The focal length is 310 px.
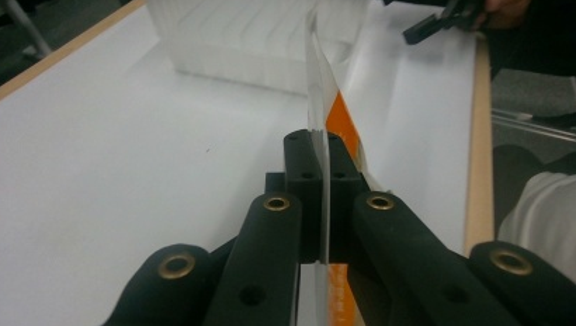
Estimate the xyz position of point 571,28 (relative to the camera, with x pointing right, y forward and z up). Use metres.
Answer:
(0.355, 0.378, 0.168)

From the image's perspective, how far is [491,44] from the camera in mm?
431

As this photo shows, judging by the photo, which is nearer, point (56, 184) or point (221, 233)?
point (221, 233)

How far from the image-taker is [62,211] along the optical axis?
0.26 metres

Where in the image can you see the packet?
(323,137)

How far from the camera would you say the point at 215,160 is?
292 millimetres

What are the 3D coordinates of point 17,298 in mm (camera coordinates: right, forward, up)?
(-191, 215, -96)

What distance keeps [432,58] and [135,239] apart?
39.9 centimetres

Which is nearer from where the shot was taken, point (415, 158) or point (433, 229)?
point (433, 229)

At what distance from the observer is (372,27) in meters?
0.45

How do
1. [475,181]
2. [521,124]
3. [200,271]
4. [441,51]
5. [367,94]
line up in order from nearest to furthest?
1. [200,271]
2. [475,181]
3. [367,94]
4. [441,51]
5. [521,124]

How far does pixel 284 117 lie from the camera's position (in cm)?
32.9

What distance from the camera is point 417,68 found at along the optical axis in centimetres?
38.2

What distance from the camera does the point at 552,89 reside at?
1414 mm

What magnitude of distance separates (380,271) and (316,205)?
2.7 centimetres

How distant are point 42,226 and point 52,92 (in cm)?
19.5

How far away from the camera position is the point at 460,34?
17.09 inches

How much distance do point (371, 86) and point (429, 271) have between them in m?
0.33
